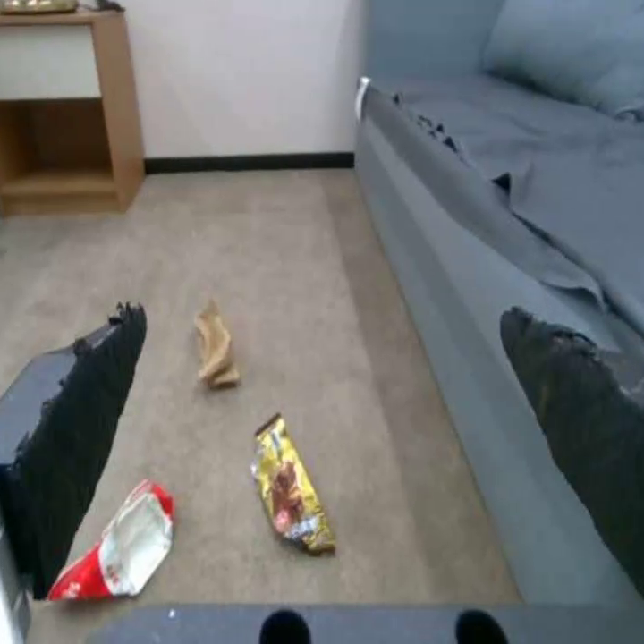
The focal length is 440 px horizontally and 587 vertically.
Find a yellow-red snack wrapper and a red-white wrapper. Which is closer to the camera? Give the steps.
Yellow-red snack wrapper: at (285, 486), depth ~ 63.6 cm
Red-white wrapper: at (118, 566), depth ~ 52.5 cm
Comparison: 52.5 < 63.6
Closer to the camera: red-white wrapper
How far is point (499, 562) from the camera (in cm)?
56.9
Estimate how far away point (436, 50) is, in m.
1.420
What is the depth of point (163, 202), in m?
1.488
